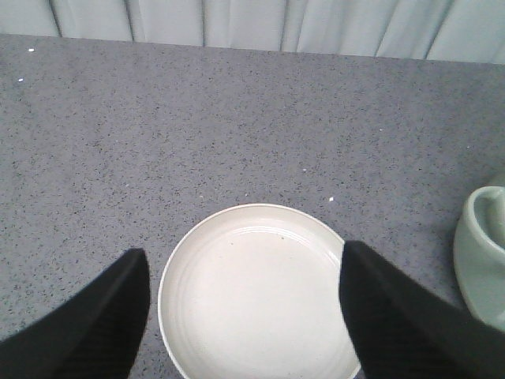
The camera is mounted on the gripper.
Does the robot need to move its hand up or down, as its camera sees things, to point at the white plate at <249, 304>?
Options: down | up
=> down
From the fingertips, how far forward (along the gripper axis) is the white plate at <249, 304>?
Options: 20 cm | 14 cm | 29 cm
=> 20 cm
